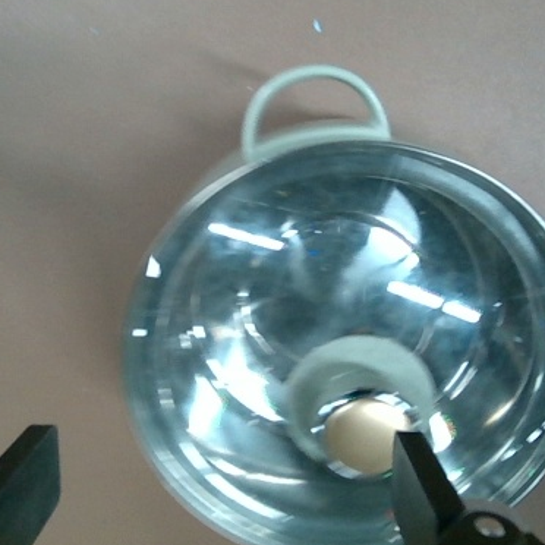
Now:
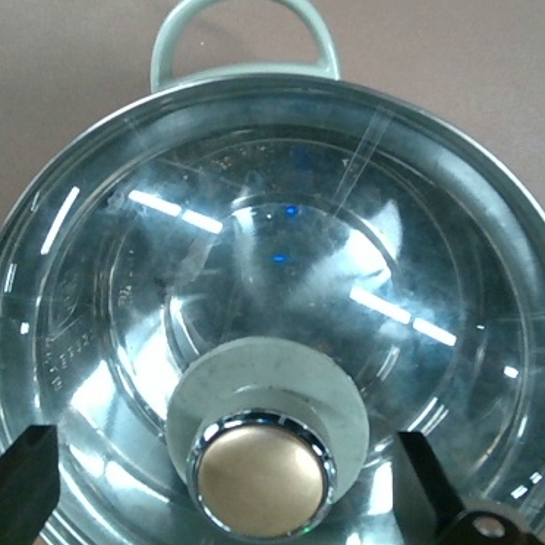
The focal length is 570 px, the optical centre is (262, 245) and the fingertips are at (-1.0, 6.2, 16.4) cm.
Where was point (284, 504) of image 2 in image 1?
[386, 451]
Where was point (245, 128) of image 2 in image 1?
[313, 176]
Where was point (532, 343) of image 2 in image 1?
[541, 314]
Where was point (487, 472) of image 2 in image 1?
[511, 420]
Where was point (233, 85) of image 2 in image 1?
[312, 150]
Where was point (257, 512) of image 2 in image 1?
[369, 458]
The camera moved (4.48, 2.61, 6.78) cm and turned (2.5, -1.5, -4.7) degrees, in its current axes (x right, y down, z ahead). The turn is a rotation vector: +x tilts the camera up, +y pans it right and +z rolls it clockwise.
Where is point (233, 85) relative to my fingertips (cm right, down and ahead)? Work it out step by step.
Match in image 1: (312, 150)
Lens distortion: small
With the camera's turn undone = (312, 150) rotated by (-2.5, 1.5, 4.7) degrees = (333, 180)
Parallax in x = 333 - 233 = 100 px
Pixels from centre = 333 - 262 = 71 px
Depth = (focal length × move right - pixels from centre × move ahead) / parallax = (570 × 4.48 - 71 × 6.78) / 100 = (2553.6 - 481.38) / 100 = 2072.22 / 100 = 20.7 cm
Right of the camera = (x - centre x) × depth / focal length = (233 - 262) × 20.7 / 570 = -1.1 cm
Down from the camera = (y - centre y) × depth / focal length = (85 - 245) × 20.7 / 570 = -5.8 cm
Offset = (right, down, depth) - fingertips = (-1.1, -5.8, 20.7) - (-1.0, 6.2, 16.4) = (-0.1, -12.0, 4.3) cm
Is that point where the fingertips would close? no
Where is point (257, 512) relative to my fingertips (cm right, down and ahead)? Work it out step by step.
Match in image 1: (369, 458)
Lens distortion: small
With the camera's turn undone = (369, 458) rotated by (-2.5, 1.5, 4.7) degrees = (367, 497)
Parallax in x = 367 - 257 = 110 px
Pixels from centre = 367 - 262 = 105 px
Depth = (focal length × move right - pixels from centre × move ahead) / parallax = (570 × 4.48 - 105 × 6.78) / 110 = (2553.6 - 711.9) / 110 = 1841.7 / 110 = 16.7 cm
Right of the camera = (x - centre x) × depth / focal length = (257 - 262) × 16.7 / 570 = -0.1 cm
Down from the camera = (y - centre y) × depth / focal length = (512 - 245) × 16.7 / 570 = 7.8 cm
Offset = (right, down, depth) - fingertips = (-0.1, 7.8, 16.7) - (-1.0, 6.2, 16.4) = (0.9, 1.6, 0.3) cm
Is that point where the fingertips would close? maybe
